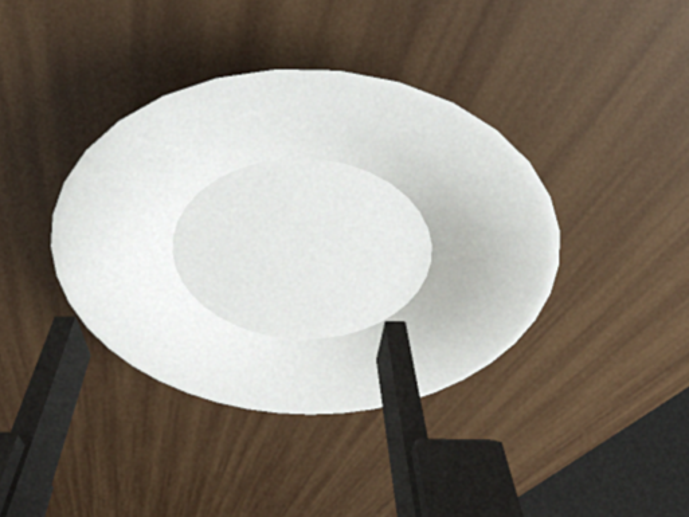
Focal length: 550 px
### Pixel (39, 55): how far in front of the fingers, along the direction the hand points?
About 7 cm.

### The plate at (304, 239): how far in front of the fingers, along the direction the hand points?
About 6 cm.

### Pixel (681, 35): how far in front of the fingers, along the direction the hand points?
About 6 cm.

### Pixel (607, 104): how far in front of the fingers, along the direction the hand points?
About 6 cm.

